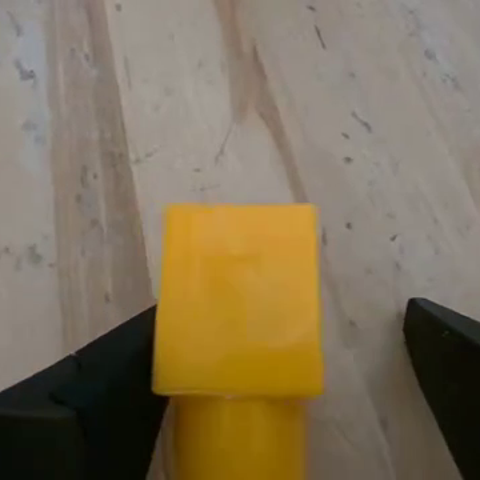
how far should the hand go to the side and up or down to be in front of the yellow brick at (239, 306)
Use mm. 12 millimeters left, then 18 millimeters up
